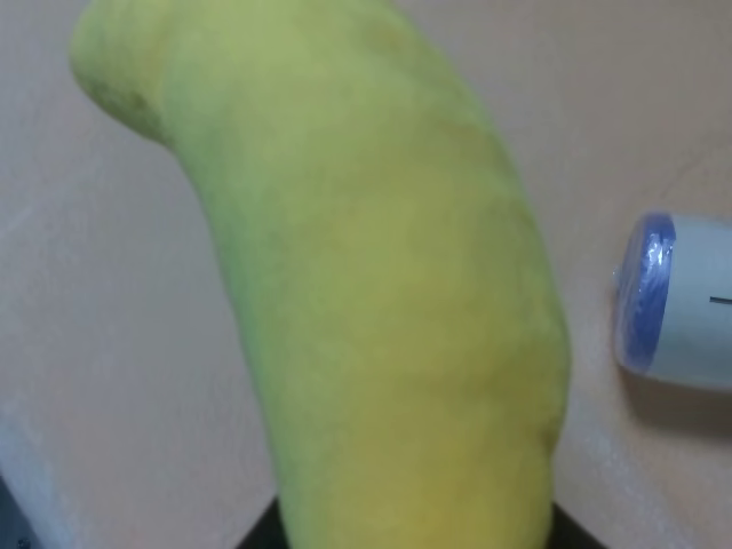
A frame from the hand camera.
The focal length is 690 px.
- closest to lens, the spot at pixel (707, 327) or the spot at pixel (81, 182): the spot at pixel (707, 327)
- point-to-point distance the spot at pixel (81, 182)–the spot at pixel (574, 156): 25.4 cm
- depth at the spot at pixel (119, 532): 31.5 cm
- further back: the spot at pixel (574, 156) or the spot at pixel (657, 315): the spot at pixel (574, 156)
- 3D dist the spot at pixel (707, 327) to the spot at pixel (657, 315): 1.7 cm
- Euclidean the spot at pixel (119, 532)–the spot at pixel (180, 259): 13.0 cm
